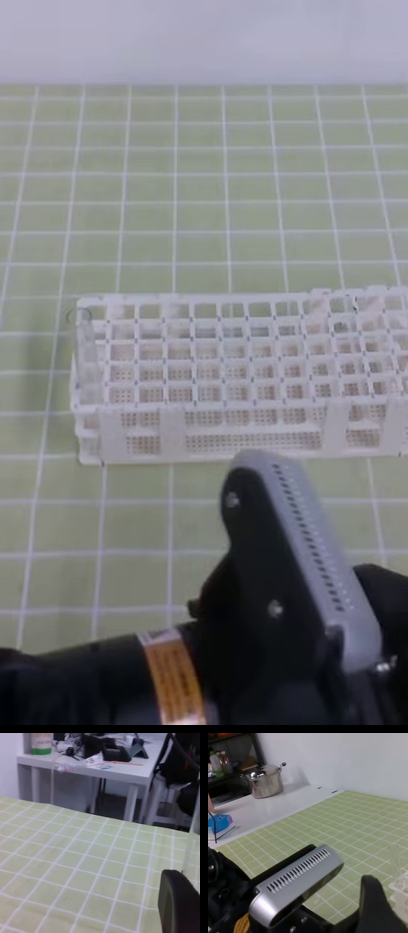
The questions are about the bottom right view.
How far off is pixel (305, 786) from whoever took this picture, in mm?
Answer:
1460 millimetres
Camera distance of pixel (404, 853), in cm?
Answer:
64.4 centimetres
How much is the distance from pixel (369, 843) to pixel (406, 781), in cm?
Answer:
33.5 centimetres
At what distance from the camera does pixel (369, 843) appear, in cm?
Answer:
72.9 centimetres
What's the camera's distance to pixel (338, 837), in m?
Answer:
0.799 metres
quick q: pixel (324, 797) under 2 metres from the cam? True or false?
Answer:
True
